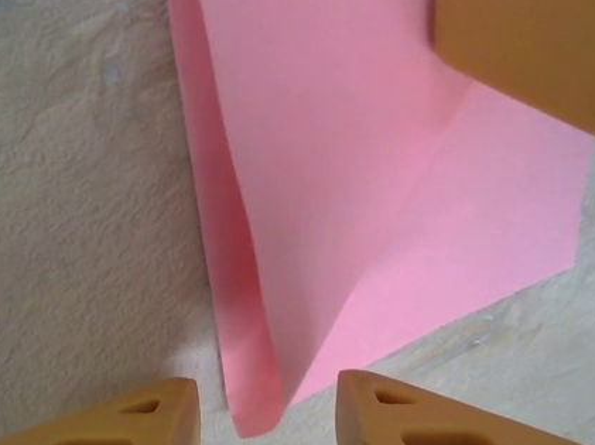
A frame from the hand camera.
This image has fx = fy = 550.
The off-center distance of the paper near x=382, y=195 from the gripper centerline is 22 millimeters right.
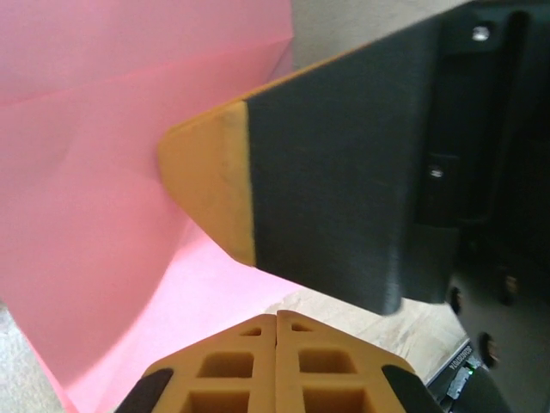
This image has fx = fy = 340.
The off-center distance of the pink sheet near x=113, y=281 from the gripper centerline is 48 millimeters left.
